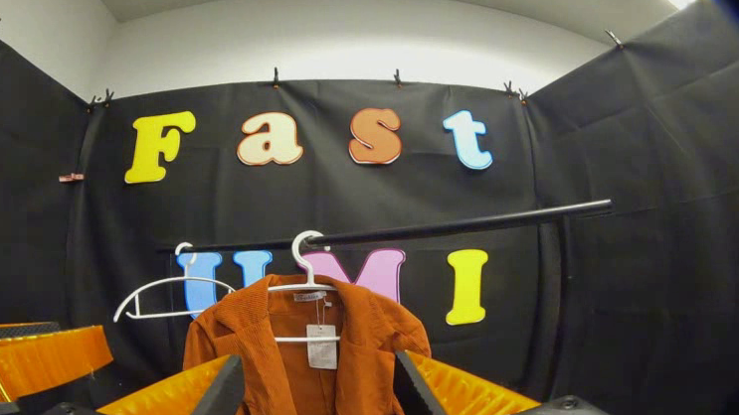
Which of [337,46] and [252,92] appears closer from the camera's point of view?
[252,92]

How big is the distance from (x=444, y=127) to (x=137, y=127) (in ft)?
3.982

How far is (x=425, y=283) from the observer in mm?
1005

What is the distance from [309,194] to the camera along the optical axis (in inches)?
40.69

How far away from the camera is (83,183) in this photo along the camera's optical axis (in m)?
0.823

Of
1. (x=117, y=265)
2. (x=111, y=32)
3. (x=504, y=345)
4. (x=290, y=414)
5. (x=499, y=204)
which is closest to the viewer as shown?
(x=290, y=414)

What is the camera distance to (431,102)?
125.1cm

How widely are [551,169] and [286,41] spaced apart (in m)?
1.598

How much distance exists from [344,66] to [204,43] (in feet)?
2.886

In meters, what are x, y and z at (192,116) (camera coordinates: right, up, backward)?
(-0.650, 0.397, -1.010)

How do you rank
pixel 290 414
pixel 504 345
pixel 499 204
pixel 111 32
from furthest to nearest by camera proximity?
pixel 111 32 > pixel 499 204 > pixel 504 345 > pixel 290 414

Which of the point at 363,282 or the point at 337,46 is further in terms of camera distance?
the point at 337,46

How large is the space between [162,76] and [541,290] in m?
2.207

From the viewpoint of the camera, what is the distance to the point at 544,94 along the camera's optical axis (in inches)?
52.35

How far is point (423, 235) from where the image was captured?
0.407 m

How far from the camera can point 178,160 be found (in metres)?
0.957

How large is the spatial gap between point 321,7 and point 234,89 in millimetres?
1234

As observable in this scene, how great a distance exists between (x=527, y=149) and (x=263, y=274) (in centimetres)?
122.7

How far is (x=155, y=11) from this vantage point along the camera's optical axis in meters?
1.478

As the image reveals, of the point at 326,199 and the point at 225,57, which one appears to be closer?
the point at 326,199

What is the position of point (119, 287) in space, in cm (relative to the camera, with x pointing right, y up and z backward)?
(-83.7, -31.6, -80.0)

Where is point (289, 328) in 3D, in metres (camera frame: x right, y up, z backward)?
(-0.122, -0.222, -0.466)

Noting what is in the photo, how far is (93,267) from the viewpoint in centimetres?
78.4
